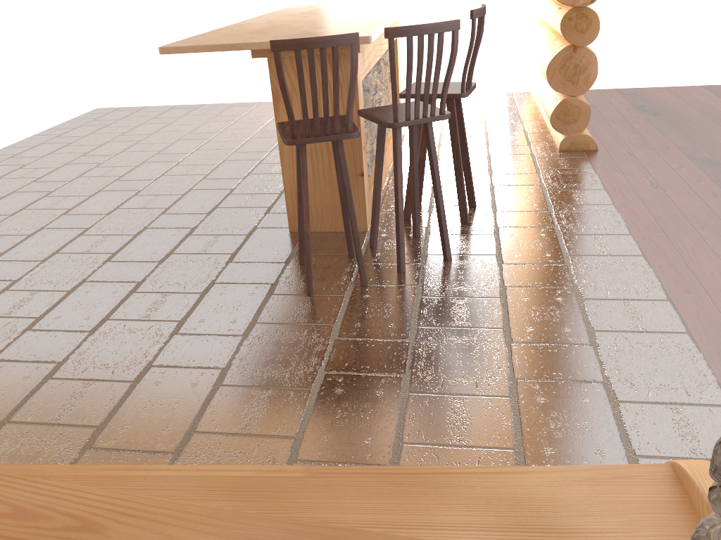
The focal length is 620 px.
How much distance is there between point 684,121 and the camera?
6.07 metres

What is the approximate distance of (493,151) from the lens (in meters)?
5.59

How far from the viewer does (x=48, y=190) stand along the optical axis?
17.8 ft

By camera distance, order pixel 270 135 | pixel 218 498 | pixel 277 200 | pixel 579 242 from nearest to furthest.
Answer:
pixel 218 498 → pixel 579 242 → pixel 277 200 → pixel 270 135

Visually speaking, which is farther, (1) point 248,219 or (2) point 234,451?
(1) point 248,219

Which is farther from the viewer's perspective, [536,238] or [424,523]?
[536,238]

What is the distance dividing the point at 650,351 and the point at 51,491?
92.7 inches

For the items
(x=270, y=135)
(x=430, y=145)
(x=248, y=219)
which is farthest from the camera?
(x=270, y=135)

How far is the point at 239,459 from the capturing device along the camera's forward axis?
2297mm

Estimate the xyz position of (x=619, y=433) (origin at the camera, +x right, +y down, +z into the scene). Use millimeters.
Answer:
(948, 600, 2287)

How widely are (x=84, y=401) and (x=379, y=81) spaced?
3.35 m

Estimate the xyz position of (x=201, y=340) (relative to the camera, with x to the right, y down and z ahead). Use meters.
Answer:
(-0.78, 0.35, 3.05)

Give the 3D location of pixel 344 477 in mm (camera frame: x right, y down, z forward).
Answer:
(-49, 637, 1917)

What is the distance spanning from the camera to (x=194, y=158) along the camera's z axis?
6042 millimetres

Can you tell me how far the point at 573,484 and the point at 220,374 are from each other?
1.58 meters

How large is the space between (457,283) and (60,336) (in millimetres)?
2086

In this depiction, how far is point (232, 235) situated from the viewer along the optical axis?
4238 mm

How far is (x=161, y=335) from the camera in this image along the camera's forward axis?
313 cm

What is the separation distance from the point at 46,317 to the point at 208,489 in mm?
1958

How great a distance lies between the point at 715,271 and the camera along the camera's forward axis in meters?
3.34

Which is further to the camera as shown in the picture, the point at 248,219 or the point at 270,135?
the point at 270,135

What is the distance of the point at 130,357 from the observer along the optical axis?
117 inches

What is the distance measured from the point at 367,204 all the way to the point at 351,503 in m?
2.54
